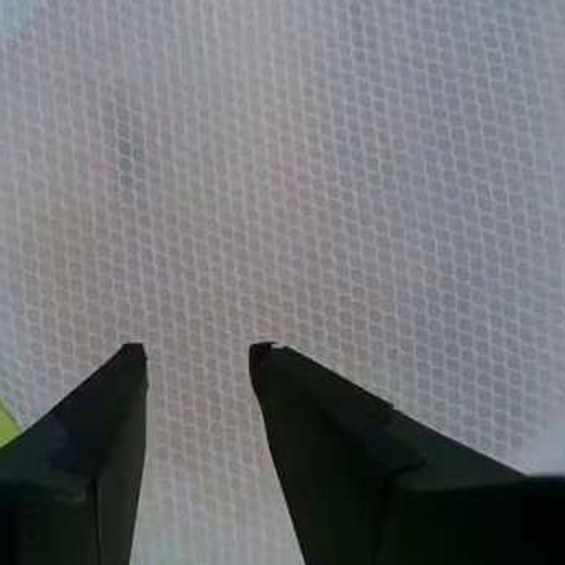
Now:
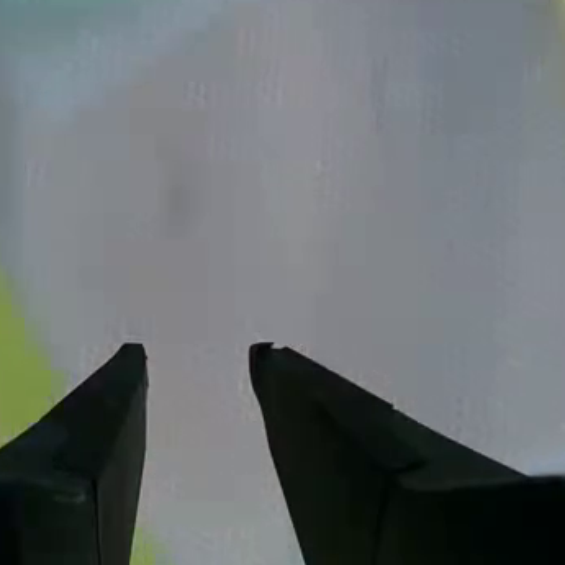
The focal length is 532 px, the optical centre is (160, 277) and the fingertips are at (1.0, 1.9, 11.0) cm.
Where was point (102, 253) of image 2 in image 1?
[35, 247]
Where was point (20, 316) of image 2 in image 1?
out of view
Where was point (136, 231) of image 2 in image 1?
[74, 218]
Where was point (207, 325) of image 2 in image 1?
[179, 324]
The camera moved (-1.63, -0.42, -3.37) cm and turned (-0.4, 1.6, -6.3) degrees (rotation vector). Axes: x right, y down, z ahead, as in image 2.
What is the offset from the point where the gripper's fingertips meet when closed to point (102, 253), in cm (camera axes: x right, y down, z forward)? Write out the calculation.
In image 1: (35, 247)
Lens distortion: small
With the camera's turn undone = (35, 247) rotated by (0.4, -1.6, 6.3) degrees = (23, 229)
Parallax in x = 23 - 102 = -79 px
Pixels from centre = 23 - 160 = -137 px
Depth = (focal length · move right - pixels from centre · move ahead) / parallax = (532 · (-1.63) - (-137) · (-3.37)) / (-79) = (-867.16 - 461.69) / (-79) = -1328.85 / (-79) = 16.8 cm
Right of the camera = (x - centre x) · depth / focal length = (102 - 160) · 16.8 / 532 = -1.8 cm
Down from the camera = (y - centre y) · depth / focal length = (253 - 277) · 16.8 / 532 = -0.8 cm
From the fingertips = (right, down, depth) - fingertips = (-1.8, -0.8, 16.8) - (1.0, 1.9, 11.0) = (-2.8, -2.7, 5.8) cm
Would the fingertips close on that exact spot? no
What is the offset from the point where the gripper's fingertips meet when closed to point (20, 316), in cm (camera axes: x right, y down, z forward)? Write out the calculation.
In image 1: out of view, so can't triangulate
Depth ≈ 16.9 cm
Right of the camera = (x - centre x) · depth / focal length = (20 - 160) · 16.9 / 532 = -4.4 cm
Down from the camera = (y - centre y) · depth / focal length = (316 - 277) · 16.9 / 532 = 1.2 cm
From the fingertips = (right, down, depth) - fingertips = (-4.4, 1.2, 16.9) - (1.0, 1.9, 11.0) = (-5.4, -0.7, 5.9) cm
Would the fingertips close on that exact spot? no
